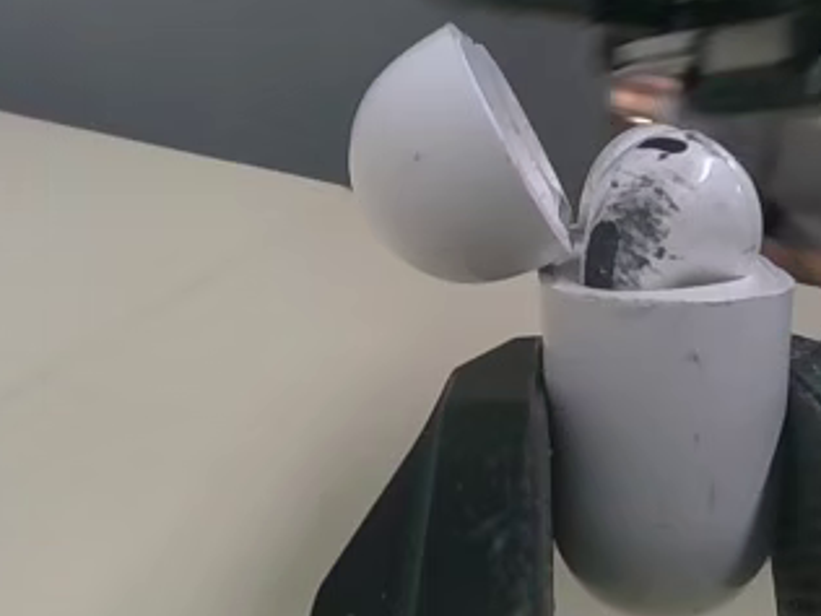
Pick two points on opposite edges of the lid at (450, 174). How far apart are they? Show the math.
Actual size ≈ 1.9 cm
Edge pixels: (392, 62), (505, 279)
Apparent size = √((505 - 392)² + (279 - 62)²) = 245 px
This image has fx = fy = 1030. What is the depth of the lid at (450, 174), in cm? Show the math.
Depth = focal length × actual size / apparent size = 1030 × 1.9 / 245 = 8.0 cm
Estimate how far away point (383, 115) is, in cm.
8.0
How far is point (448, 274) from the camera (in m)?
0.085
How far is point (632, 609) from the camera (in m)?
0.083
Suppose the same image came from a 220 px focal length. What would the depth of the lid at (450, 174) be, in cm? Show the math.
Depth = focal length × actual size / apparent size = 220 × 1.9 / 245 = 1.7 cm
